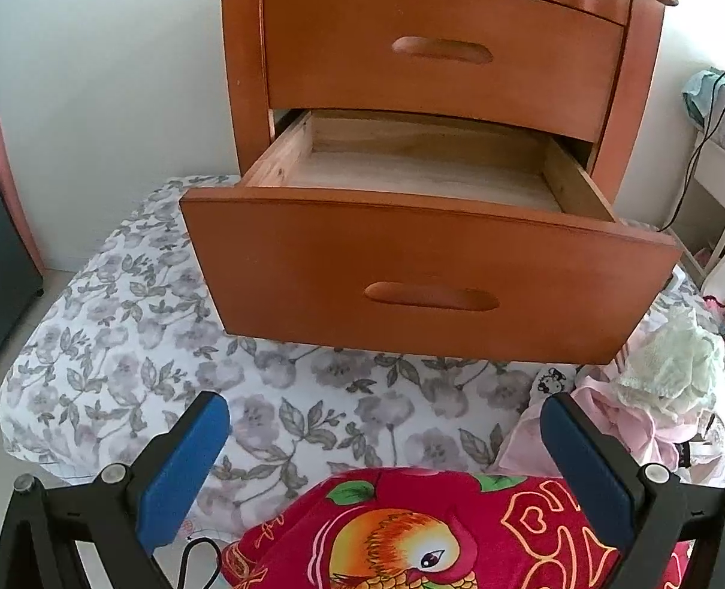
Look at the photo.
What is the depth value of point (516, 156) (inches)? 18 inches
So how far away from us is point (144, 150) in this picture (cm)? 81 centimeters
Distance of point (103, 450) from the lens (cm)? 35 centimeters
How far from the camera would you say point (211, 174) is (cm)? 85 centimeters
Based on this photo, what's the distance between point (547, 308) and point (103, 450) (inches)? 20 inches
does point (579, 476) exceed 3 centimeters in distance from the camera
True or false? true
